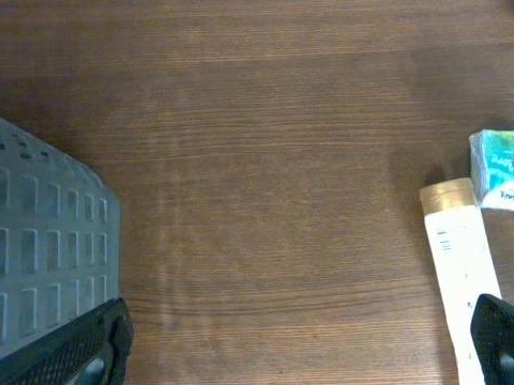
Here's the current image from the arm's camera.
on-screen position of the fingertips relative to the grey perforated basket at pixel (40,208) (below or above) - Below.
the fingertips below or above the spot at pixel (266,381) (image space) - Above.
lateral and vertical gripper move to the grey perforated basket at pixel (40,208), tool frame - 170 mm to the left; 34 mm down.
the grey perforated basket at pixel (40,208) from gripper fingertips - 212 mm.
